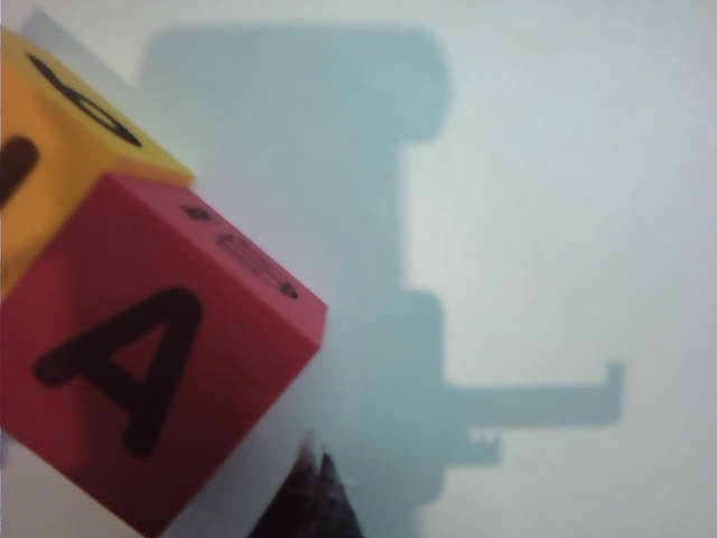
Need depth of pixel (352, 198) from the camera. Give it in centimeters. Around 14.4 centimeters.
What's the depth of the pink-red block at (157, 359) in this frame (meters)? Around 0.095 meters.
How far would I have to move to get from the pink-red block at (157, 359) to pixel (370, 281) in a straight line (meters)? Around 0.067 meters.
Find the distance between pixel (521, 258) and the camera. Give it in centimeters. Around 14.9 centimeters.
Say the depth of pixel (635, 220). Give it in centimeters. Around 15.0 centimeters.
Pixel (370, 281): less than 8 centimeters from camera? Nope.
